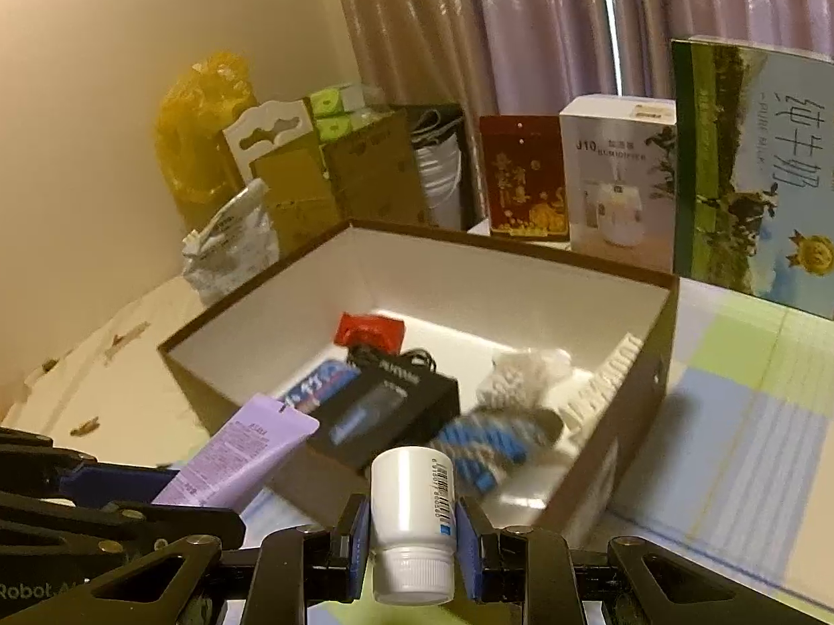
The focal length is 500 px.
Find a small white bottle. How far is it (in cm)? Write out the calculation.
Pixel: (413, 514)
Edges: (411, 446), (415, 605)
Apparent size = sqrt((415 - 411)**2 + (605 - 446)**2) = 159 px
Real size ~ 4.4 cm
Distance from the camera = focal length * real size / apparent size = 500 * 4.4 / 159 = 13.8 cm
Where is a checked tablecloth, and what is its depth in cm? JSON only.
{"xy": [801, 433], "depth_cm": 31.7}
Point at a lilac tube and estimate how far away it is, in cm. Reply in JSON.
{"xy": [242, 451], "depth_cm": 18.1}
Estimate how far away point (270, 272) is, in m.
0.451
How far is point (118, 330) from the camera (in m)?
1.377
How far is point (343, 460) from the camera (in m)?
0.346
